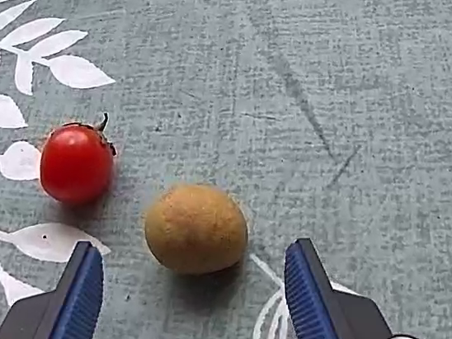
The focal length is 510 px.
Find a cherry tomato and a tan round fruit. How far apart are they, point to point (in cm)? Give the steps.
Cherry tomato: pixel (76, 154), depth ≈ 16.9 cm
Tan round fruit: pixel (195, 228), depth ≈ 13.6 cm
Difference in the image plane ≈ 4.4 cm
Depth difference = 16.9 − 13.6 = 3.3 cm
Straight-line distance = √(difference in the image plane² + depth difference²) = √(4.4² + 3.3²) = 5.5 cm
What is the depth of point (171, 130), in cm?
19.1
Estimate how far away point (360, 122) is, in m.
0.168
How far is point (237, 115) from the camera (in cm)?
18.7
